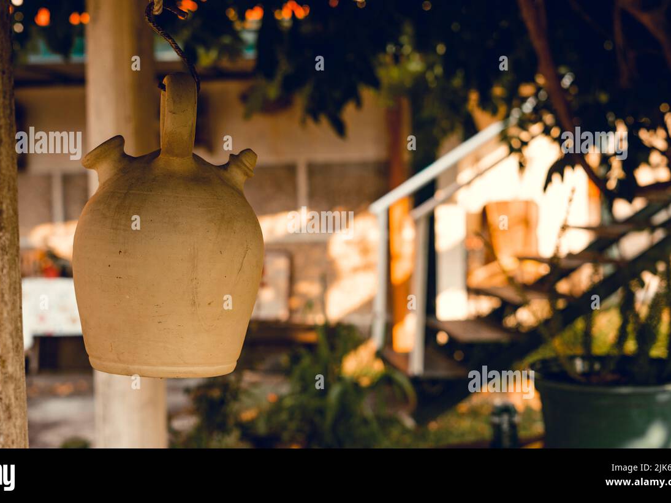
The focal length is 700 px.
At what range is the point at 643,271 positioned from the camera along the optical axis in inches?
147

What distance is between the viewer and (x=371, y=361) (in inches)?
229

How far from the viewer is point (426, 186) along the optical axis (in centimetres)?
593

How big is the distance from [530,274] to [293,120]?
9.85 ft

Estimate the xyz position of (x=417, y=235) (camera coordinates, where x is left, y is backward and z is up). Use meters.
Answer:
(-0.57, -4.94, 0.11)

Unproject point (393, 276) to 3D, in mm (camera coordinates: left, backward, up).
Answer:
(-568, -6873, -240)

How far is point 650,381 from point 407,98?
14.2ft

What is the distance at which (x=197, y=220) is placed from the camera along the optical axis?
3.18ft

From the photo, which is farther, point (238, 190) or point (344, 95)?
point (344, 95)

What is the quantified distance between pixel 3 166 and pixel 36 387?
5681 mm

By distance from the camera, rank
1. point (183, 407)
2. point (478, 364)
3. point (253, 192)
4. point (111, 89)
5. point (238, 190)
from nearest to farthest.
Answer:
1. point (238, 190)
2. point (111, 89)
3. point (478, 364)
4. point (183, 407)
5. point (253, 192)

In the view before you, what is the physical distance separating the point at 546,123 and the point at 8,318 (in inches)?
115

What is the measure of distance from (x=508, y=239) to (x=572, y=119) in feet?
10.2

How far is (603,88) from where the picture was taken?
3165mm

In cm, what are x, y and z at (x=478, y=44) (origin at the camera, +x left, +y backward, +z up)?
(-61, -303, 89)

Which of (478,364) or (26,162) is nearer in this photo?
(478,364)

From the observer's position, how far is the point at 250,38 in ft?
21.8

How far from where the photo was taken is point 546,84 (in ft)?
9.31

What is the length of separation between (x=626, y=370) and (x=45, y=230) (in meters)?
6.48

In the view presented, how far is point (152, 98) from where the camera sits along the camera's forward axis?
2720 mm

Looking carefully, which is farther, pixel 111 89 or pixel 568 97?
pixel 568 97

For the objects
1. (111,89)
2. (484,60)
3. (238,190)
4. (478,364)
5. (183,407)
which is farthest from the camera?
(183,407)

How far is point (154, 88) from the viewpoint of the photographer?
9.09ft
